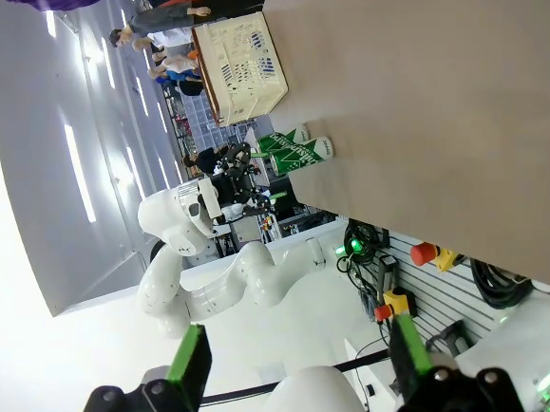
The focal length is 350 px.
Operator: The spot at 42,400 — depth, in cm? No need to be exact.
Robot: 157cm.
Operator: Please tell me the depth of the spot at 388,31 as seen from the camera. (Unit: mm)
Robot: 395mm.
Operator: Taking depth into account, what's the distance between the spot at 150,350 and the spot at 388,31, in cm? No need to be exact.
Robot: 169cm.
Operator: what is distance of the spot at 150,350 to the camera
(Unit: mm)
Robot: 1558mm.
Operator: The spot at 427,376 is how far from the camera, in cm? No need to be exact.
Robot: 9cm.
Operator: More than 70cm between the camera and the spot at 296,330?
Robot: Yes.
